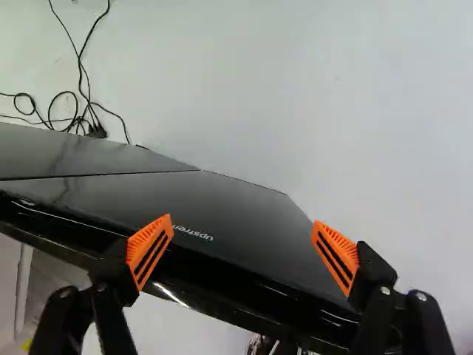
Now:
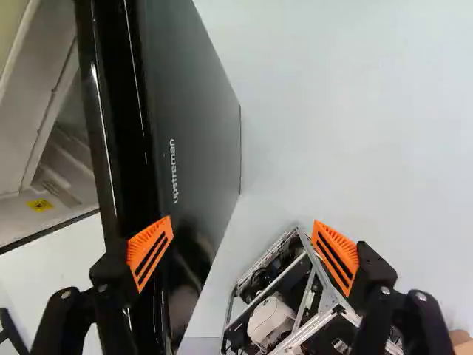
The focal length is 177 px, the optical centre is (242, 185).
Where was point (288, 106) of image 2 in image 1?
[249, 161]
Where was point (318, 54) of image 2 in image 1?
[261, 112]
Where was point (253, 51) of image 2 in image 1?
[206, 125]
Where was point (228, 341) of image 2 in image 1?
out of view
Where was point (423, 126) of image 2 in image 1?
[380, 144]
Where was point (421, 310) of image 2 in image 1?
on the gripper
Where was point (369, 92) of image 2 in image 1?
[317, 130]
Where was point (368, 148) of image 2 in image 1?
[334, 178]
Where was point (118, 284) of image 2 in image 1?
on the gripper
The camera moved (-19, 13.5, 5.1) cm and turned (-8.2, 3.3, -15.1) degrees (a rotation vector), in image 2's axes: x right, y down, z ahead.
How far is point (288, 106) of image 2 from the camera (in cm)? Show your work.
Same point in image 1: (249, 161)
Lens distortion: small
With the camera's turn undone = (249, 161) rotated by (8.2, -3.3, 15.1) degrees = (249, 136)
Disparity in x = 249 - 288 = -39 px
Pixels from centre = 249 - 242 = 7 px
Depth = (focal length · move right - pixels from centre · move ahead) / disparity = (177 · (-19) - 7 · 5.1) / (-39) = (-3363 - 35.7) / (-39) = -3398.7 / (-39) = 87.1 cm
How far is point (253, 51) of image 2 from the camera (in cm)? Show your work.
Same point in image 1: (206, 125)
Lens distortion: small
With the camera's turn undone = (206, 125) rotated by (8.2, -3.3, 15.1) degrees = (214, 85)
Disparity in x = 214 - 253 = -39 px
Pixels from centre = 214 - 242 = -28 px
Depth = (focal length · move right - pixels from centre · move ahead) / disparity = (177 · (-19) - (-28) · 5.1) / (-39) = (-3363 - (-142.8)) / (-39) = -3220.2 / (-39) = 82.6 cm
